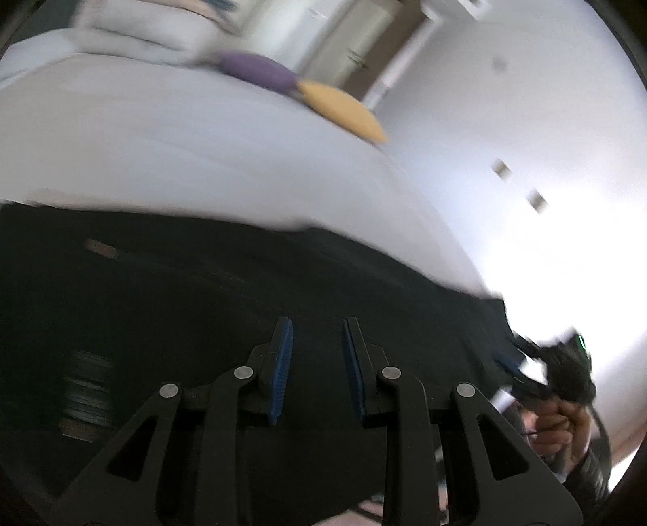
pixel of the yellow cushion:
343,109
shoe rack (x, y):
Shoe rack not visible
